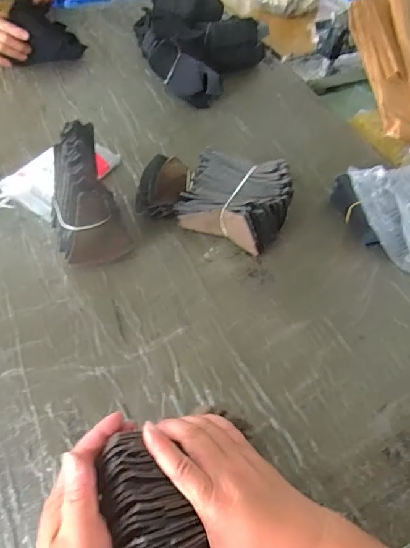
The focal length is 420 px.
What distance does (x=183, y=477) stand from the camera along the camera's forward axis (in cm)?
31.1

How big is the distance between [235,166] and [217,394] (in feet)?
1.037

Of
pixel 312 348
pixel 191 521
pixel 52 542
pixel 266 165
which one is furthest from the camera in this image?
pixel 266 165

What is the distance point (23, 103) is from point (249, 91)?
43.4 cm

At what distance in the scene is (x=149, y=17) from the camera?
89.9 centimetres

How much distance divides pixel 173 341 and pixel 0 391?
20.2cm

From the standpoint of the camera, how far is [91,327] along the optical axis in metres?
0.524

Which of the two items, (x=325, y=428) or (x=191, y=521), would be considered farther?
(x=325, y=428)

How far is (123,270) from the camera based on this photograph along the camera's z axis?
57.1 centimetres

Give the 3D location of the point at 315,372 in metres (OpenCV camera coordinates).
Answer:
(0.132, 0.117, 0.498)

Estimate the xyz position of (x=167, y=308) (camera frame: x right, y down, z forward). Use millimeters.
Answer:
(-49, 45, 542)

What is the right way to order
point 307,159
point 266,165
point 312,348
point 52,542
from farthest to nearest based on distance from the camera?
point 307,159 > point 266,165 > point 312,348 > point 52,542

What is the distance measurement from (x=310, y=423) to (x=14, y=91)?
783 mm

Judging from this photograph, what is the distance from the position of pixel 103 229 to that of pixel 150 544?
1.235 ft

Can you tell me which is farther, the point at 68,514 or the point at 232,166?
the point at 232,166

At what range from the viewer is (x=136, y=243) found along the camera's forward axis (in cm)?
59.4

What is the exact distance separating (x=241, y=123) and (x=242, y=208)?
1.019 ft

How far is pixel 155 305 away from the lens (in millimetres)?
544

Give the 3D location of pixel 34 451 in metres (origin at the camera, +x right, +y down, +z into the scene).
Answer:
(-0.177, 0.184, 0.433)

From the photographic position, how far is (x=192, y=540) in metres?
0.307

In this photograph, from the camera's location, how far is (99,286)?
0.559m

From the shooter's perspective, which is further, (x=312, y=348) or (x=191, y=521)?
(x=312, y=348)

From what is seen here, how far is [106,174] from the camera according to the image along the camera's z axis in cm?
67.0
